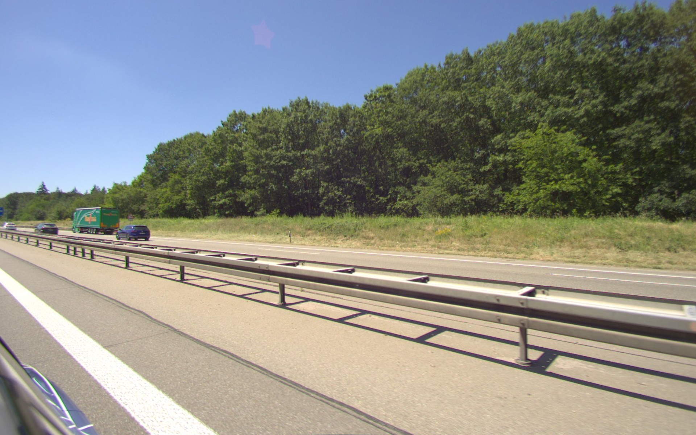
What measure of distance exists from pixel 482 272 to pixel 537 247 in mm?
11551

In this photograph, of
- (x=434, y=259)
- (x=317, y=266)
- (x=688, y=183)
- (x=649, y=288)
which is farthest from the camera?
(x=688, y=183)

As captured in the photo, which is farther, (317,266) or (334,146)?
(334,146)

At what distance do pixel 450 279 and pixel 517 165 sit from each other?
28.7 m

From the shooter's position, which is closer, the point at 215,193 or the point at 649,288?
the point at 649,288

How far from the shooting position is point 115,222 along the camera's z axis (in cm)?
5321

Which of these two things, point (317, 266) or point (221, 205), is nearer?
point (317, 266)

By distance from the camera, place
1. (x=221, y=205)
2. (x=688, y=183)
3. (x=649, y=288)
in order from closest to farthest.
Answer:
(x=649, y=288)
(x=688, y=183)
(x=221, y=205)

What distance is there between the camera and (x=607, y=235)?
2082 centimetres

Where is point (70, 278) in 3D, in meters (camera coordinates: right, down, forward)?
(-7.18, 1.59, 9.53)

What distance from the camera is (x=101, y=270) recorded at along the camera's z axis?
11.2 m

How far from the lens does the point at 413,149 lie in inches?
1727

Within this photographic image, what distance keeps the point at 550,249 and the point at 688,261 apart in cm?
604

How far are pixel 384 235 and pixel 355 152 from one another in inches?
940

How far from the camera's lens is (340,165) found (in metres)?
59.8

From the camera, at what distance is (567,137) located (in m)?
27.4

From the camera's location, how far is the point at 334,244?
3207 cm

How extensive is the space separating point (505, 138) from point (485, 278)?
1083 inches

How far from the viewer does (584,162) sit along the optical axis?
29.2 metres

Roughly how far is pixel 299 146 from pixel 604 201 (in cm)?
4209

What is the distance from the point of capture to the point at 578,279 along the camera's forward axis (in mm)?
11867

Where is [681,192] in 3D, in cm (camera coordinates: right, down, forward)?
(2549, -176, 2723)

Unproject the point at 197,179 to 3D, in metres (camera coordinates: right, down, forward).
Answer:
(-27.67, -6.74, 68.84)
